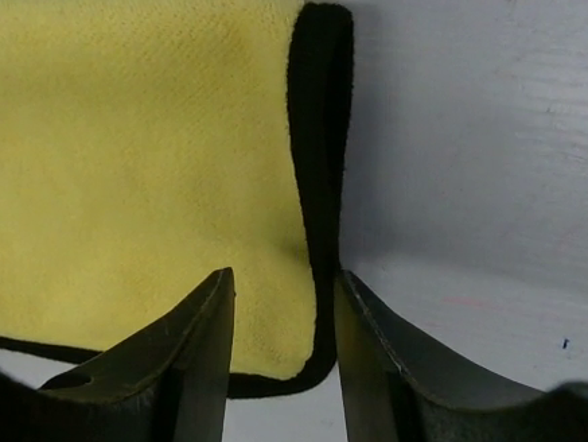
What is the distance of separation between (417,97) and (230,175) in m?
0.06

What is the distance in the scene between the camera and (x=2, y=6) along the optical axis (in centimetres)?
14.7

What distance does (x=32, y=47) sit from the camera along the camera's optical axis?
0.483 feet

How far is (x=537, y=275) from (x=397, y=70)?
0.239ft

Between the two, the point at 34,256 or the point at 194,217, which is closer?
the point at 194,217

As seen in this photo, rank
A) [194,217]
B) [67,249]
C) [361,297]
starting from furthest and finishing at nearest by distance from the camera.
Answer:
[67,249], [194,217], [361,297]

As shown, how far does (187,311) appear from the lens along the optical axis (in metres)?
0.11

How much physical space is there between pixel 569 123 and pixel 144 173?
4.77 inches

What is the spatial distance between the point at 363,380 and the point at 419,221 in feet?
0.25

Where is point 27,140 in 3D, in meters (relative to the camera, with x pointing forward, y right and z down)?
(0.172, -0.088, -0.026)

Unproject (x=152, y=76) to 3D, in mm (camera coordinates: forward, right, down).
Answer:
(145, -39, -40)

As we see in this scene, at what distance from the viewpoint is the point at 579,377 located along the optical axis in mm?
169

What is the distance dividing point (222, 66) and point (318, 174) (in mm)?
38

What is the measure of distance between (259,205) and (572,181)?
0.09 m

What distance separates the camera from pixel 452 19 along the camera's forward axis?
12.7 centimetres

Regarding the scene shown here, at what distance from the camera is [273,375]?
0.19 metres

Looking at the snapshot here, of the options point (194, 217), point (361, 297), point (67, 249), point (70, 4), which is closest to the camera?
point (361, 297)

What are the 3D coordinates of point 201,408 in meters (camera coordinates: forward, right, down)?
(0.092, -0.016, 0.033)

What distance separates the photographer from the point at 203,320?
0.10 metres

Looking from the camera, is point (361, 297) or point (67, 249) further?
point (67, 249)

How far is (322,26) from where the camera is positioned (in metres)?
0.13

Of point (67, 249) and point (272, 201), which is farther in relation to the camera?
point (67, 249)

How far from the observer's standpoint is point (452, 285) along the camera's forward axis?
0.540ft
